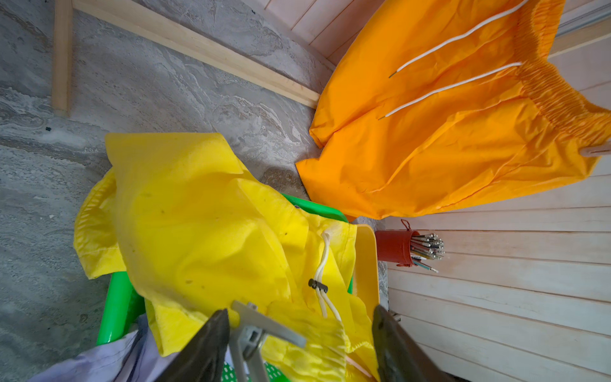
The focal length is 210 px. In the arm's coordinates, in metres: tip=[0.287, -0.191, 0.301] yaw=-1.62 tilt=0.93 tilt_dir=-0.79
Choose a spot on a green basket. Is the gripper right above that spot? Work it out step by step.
Green basket: pixel (124, 307)
Where the gripper would land: (166, 260)
Gap right in the image: about -0.049 m
Gap up in the image: about -0.028 m
Image right, in the arm's axes = (cos(yaw), sin(yaw)) = (cos(-1.62), sin(-1.62)) = (-0.049, -0.999)
Image up, in the arm's axes = (-sin(yaw), cos(yaw)) = (0.999, -0.049)
Move = gap right * image right + gap up * image up = -0.049 * (-0.049, -0.999) + (-0.028) * (0.999, -0.049) = (-0.026, 0.050) m
New position = tip + move = (0.287, -0.191) + (-0.026, 0.050) = (0.261, -0.141) m
Distance to move = sqrt((-0.026)^2 + 0.050^2) = 0.056 m
Lined up (within 0.02 m)? 0.056 >= 0.02, so no
